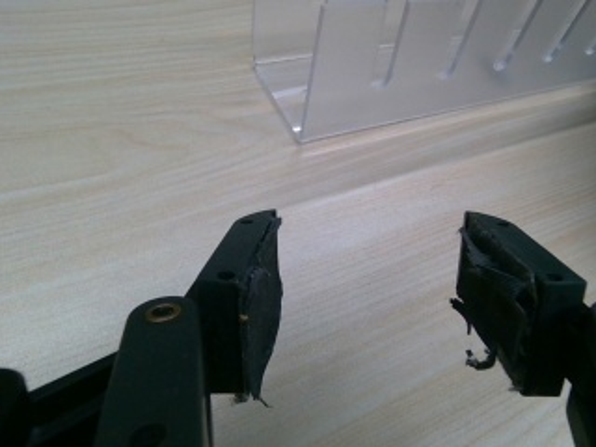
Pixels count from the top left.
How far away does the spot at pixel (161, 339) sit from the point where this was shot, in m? around 0.06 meters
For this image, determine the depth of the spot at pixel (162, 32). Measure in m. around 0.24 meters
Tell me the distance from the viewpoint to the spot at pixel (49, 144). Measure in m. around 0.18 meters
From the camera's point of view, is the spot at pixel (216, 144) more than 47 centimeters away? no
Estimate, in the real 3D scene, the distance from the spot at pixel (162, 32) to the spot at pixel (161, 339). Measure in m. around 0.22 meters
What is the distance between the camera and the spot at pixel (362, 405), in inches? around 5 inches
